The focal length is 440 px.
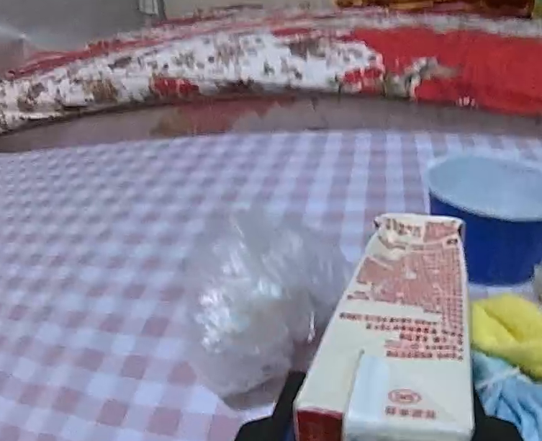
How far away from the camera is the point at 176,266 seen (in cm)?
28.4

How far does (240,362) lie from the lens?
16.9 cm

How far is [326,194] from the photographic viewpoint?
341mm

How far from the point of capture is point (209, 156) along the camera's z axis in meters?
0.44

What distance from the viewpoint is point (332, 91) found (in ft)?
1.53

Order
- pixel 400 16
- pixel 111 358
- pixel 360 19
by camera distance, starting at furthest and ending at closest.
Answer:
1. pixel 400 16
2. pixel 360 19
3. pixel 111 358

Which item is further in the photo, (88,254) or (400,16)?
(400,16)

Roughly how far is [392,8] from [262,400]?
1.07 meters

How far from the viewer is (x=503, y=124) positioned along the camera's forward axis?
43.2 centimetres

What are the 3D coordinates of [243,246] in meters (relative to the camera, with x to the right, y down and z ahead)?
(-0.012, 0.011, 0.196)

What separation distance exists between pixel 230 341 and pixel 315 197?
0.19m

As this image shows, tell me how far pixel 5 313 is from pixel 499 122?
0.50m

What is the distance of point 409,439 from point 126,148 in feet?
1.61

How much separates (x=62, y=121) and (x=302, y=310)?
1.729ft

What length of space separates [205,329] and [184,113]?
404 mm

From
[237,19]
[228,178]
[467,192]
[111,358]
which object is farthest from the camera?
[237,19]

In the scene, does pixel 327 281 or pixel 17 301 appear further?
pixel 17 301

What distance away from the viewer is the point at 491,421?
0.08m

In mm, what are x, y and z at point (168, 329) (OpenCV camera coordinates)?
(-58, 58, 234)

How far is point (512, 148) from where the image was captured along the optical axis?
1.260 ft

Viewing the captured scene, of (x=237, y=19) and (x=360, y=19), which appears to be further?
(x=237, y=19)

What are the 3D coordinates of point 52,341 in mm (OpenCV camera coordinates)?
(-135, 66, 236)

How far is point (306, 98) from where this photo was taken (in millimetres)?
486
